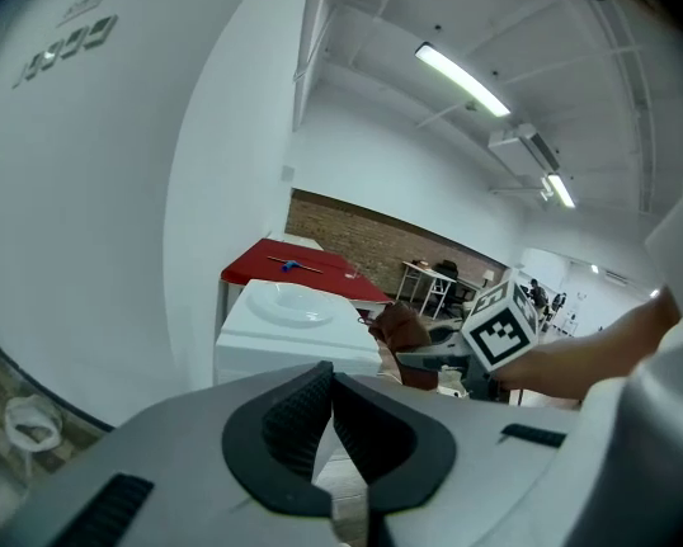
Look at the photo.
lens-to-dispenser seen at [292, 320] distance: 0.31 metres
spatial distance the dispenser seen at [292, 320] to the spot at [500, 221]: 4.85 metres
which nearer the spot at [500, 221] vs the spot at [325, 179]: The spot at [325, 179]
the spot at [325, 179] distance from the spot at [271, 109]: 1.82 metres
nearest pick (the spot at [271, 109], the spot at [333, 258]): The spot at [271, 109]
depth separation the spot at [455, 361] to the spot at [296, 342]: 0.07 metres
lens-to-spot at [285, 169] distance: 2.22 metres
